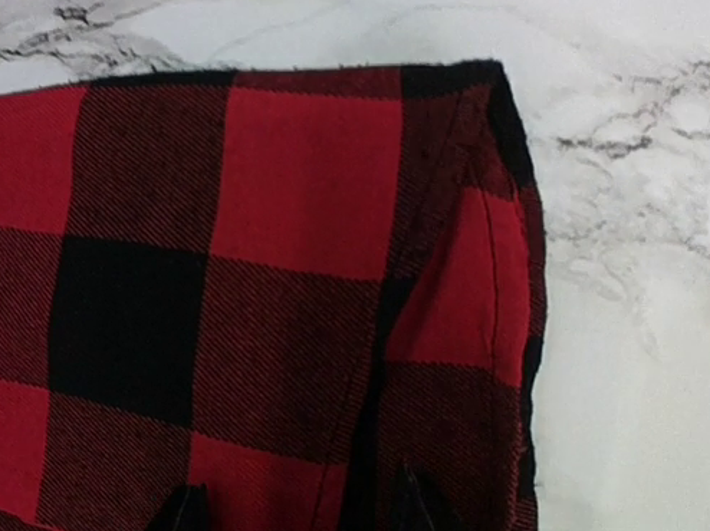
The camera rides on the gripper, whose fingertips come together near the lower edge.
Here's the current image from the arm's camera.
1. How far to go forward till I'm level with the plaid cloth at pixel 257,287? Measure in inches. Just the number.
1.1
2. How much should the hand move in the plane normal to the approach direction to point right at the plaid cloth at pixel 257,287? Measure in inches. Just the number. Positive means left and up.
0.2, 1.4
